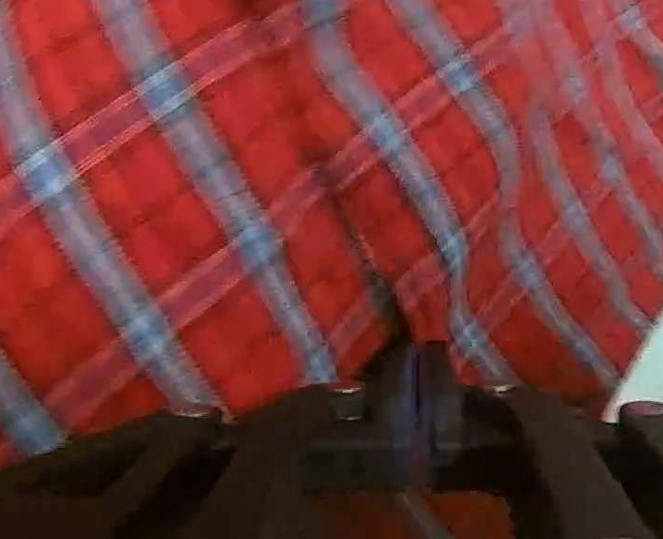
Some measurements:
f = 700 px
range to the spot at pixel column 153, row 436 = 8.8 centimetres
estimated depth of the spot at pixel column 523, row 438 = 8.9 centimetres
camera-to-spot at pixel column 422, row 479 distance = 9.8 centimetres
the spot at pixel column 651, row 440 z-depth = 7.9 centimetres
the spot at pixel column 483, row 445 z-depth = 9.7 centimetres
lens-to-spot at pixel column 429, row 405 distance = 11.0 centimetres
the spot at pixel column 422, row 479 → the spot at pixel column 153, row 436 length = 3.8 centimetres
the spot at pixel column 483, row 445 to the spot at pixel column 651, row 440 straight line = 2.5 centimetres
